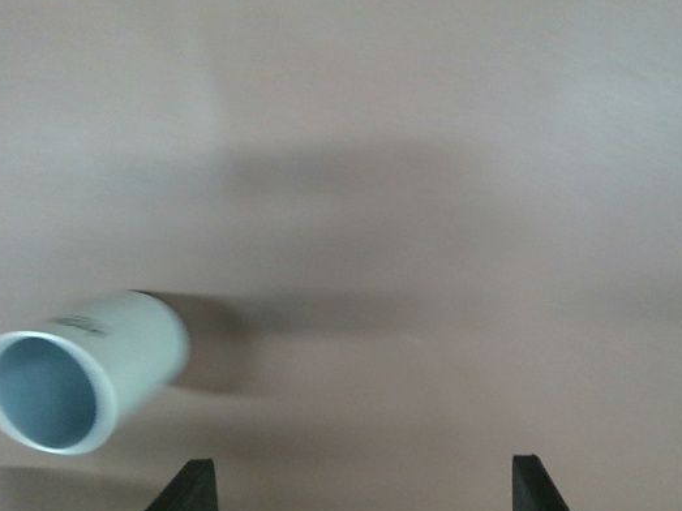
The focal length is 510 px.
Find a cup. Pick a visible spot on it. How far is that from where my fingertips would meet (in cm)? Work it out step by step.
Where the fingertips would meet: at (366, 464), depth: about 16.4 cm
Cup: at (61, 379), depth: about 34.3 cm
Ahead = object depth - fingertip depth = 34.3 - 16.4 = 17.9 cm
Right of the fingertips: about -22.1 cm
Down from the fingertips: about 0.8 cm
Distance = sqrt(ahead^2 + right^2 + down^2) = sqrt(17.9^2 + (-22.1)^2 + 0.8^2) = 28.5 cm
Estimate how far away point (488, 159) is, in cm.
32.4
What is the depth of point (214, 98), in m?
0.337
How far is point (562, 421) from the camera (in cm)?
36.6
